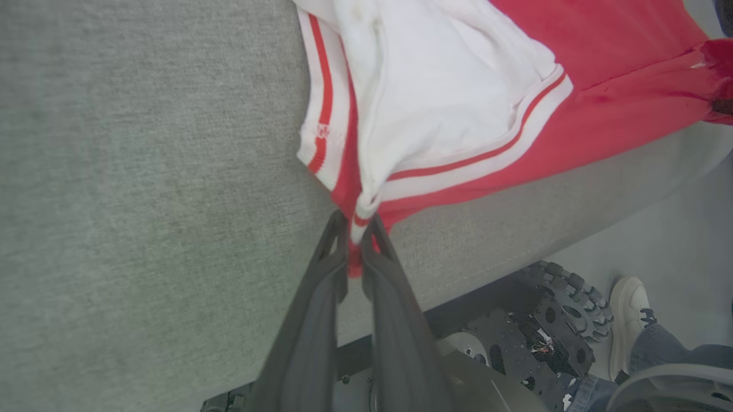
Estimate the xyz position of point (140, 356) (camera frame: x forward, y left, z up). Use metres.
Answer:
(0.114, 0.096, -0.068)

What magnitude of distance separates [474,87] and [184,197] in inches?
5.42

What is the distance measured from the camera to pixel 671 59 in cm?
21.9

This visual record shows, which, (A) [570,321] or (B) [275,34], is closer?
(B) [275,34]

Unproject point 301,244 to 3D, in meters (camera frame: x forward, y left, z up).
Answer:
(0.134, 0.031, -0.023)

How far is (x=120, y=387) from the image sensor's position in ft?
0.369

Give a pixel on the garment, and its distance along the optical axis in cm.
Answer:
(458, 102), 12.8 cm

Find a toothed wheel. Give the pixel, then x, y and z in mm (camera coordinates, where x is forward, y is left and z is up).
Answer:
(572, 297), at (453, -341, -168)

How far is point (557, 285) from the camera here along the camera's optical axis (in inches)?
18.13

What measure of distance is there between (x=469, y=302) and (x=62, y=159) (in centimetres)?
46.1

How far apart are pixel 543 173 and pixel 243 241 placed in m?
0.177

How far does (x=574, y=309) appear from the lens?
17.85 inches

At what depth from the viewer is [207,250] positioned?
11.8cm

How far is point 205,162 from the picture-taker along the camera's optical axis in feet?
0.377

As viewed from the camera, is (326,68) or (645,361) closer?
(326,68)

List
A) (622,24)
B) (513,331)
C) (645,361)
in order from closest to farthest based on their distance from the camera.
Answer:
(622,24) → (513,331) → (645,361)

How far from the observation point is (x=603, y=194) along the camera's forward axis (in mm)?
230

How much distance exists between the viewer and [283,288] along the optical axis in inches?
5.27

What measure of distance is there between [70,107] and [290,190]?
86 mm
